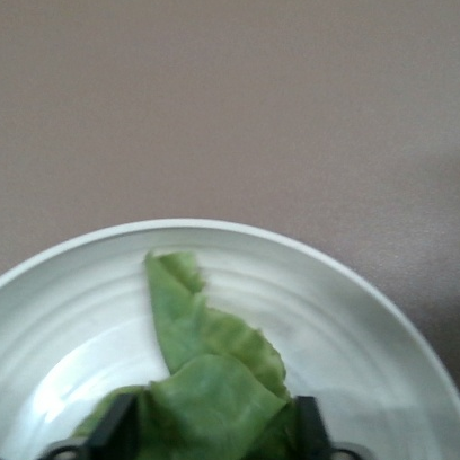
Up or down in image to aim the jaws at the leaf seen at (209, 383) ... up
